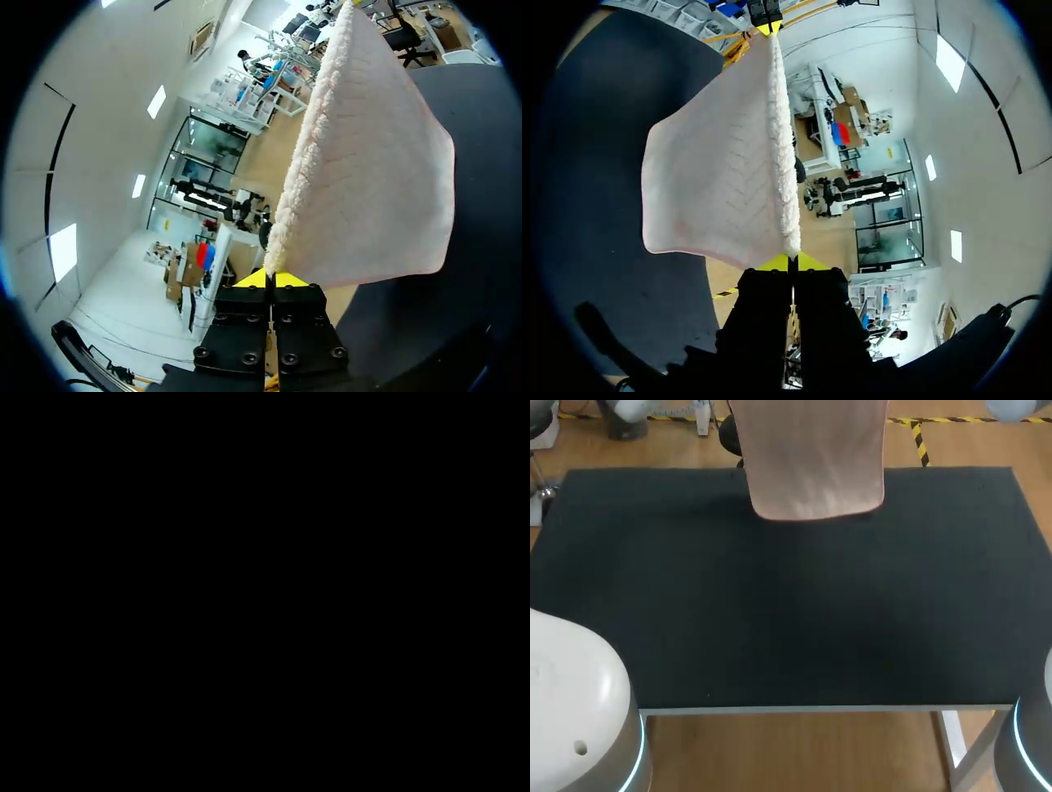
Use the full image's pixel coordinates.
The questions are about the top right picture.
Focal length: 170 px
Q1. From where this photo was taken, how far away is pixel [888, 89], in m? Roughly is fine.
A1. about 2.31m

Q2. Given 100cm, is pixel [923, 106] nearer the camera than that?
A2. no

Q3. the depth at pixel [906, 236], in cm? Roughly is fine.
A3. about 369cm

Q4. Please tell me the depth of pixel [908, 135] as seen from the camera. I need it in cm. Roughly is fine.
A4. about 372cm

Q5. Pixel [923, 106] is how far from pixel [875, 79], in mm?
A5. about 1260mm

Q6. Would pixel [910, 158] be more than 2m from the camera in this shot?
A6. yes

